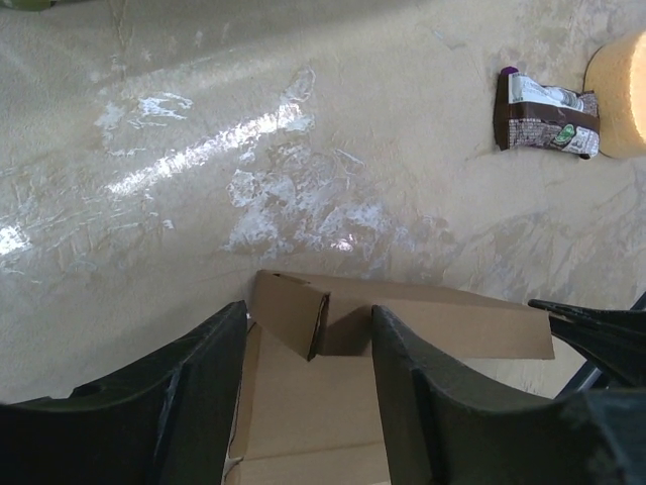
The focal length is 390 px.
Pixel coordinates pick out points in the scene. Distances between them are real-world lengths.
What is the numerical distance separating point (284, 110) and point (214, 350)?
0.158 meters

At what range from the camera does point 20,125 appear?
16.8 cm

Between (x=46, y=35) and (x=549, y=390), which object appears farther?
(x=549, y=390)

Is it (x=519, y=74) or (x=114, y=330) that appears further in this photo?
(x=519, y=74)

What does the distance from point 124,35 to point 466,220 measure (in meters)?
0.240

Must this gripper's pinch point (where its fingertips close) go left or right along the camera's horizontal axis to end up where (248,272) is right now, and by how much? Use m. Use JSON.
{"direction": "left", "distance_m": 0.036}

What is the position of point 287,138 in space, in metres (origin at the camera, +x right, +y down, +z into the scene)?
(-0.024, -0.061, 0.224)

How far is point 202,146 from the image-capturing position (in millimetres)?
203

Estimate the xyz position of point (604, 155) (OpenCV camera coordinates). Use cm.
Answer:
(26.3, -8.7, 37.2)

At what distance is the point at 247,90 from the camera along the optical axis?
0.697 ft

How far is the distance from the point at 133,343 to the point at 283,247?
0.297ft

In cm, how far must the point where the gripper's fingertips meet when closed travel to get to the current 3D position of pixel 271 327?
4.4

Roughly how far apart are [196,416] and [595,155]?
0.383 metres

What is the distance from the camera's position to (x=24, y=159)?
169 millimetres

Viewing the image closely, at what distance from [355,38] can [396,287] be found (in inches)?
6.07

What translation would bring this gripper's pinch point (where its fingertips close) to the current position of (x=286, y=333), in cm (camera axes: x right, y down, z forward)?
(-1.0, 1.3, 1.9)

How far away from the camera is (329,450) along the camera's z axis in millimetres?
244

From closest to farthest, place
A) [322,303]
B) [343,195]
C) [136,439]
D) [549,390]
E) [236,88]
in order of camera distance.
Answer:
1. [136,439]
2. [322,303]
3. [236,88]
4. [343,195]
5. [549,390]

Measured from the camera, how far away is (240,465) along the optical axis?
8.56 inches

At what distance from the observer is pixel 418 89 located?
10.48 inches

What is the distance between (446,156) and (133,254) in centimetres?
21.1

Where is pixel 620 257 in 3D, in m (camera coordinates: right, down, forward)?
(0.295, 0.012, 0.395)

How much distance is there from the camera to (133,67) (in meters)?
0.186

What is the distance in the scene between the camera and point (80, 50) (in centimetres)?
17.6

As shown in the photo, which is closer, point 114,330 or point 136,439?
point 136,439

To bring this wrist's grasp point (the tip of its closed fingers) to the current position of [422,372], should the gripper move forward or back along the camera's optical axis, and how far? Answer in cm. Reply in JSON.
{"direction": "back", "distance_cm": 6.5}

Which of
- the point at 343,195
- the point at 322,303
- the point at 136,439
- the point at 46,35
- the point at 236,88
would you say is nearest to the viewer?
the point at 136,439
